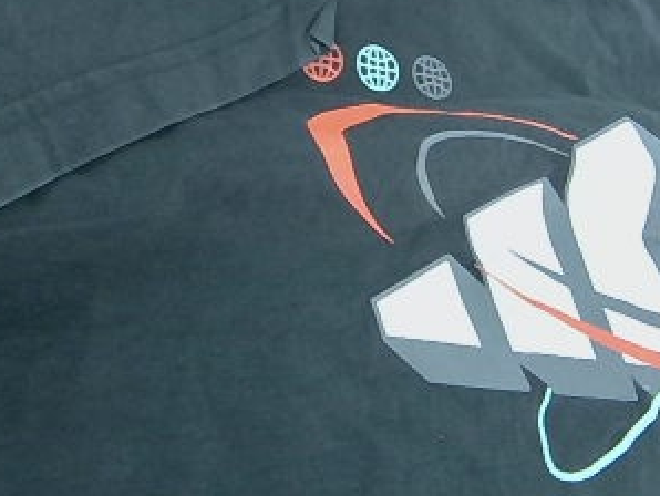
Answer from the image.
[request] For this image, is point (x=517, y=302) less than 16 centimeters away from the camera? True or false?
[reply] false
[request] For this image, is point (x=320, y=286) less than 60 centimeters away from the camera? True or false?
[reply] true
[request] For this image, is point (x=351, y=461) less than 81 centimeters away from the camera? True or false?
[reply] true
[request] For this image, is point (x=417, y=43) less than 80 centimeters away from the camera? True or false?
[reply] true
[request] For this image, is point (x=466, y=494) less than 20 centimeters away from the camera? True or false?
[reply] false
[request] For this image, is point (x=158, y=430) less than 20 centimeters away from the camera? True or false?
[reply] false
